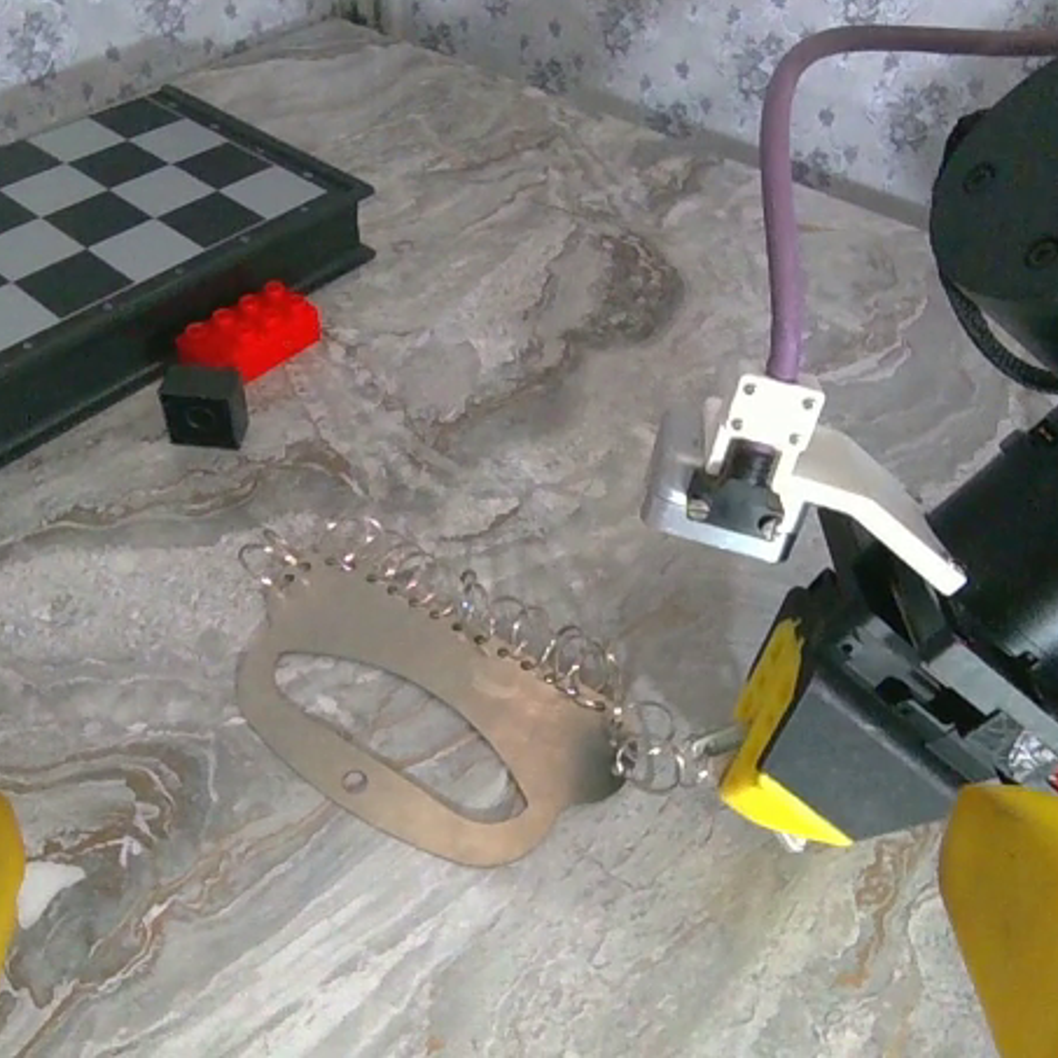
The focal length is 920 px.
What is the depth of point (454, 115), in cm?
64.6
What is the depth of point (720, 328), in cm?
48.9
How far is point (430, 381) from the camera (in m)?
0.446
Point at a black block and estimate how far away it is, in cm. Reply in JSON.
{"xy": [202, 398], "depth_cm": 38.7}
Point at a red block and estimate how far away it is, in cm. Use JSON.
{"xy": [269, 328], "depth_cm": 43.8}
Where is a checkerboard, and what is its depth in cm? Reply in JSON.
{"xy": [138, 216], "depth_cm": 46.0}
